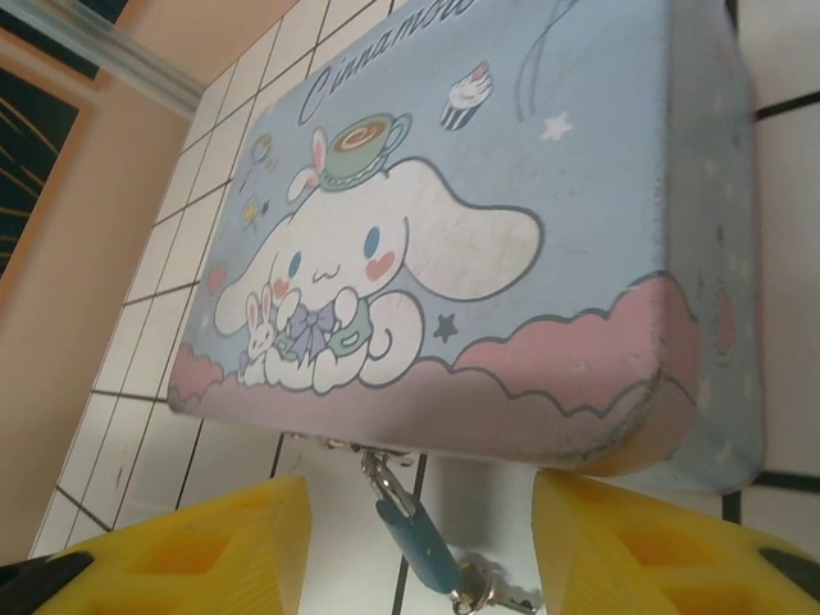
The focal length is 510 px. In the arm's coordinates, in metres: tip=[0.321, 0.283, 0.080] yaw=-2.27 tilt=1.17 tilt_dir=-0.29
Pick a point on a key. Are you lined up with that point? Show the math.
Key: pixel (479, 592)
Spot straight below the gripper: (420, 499)
Offset right in the image ≈ -0.038 m, ignoring height (the point only appears right of the landing spot because of the viewpoint)
Offset up in the image ≈ -0.012 m
Image right, in the arm's axes = (cos(yaw), sin(yaw)) = (cos(-2.27), sin(-2.27)) = (-0.644, -0.765)
Image up, in the arm's axes = (-sin(yaw), cos(yaw)) = (0.765, -0.644)
Move = offset right · image right + offset up · image up = -0.038 · (-0.644, -0.765) + (-0.012) · (0.765, -0.644) = (0.015, 0.037) m
New position = tip + move = (0.321, 0.283) + (0.015, 0.037) = (0.336, 0.320) m
Length of the move = √(0.015² + 0.037²) = 0.040 m
Lined up (within 0.02 m)? 0.040 ≥ 0.02, so no
